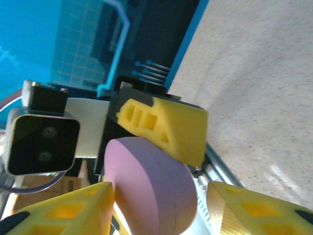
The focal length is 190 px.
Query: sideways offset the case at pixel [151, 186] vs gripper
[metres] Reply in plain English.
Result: That's 0.003 meters to the left.
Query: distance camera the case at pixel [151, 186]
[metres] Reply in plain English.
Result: Depth: 0.075 meters.
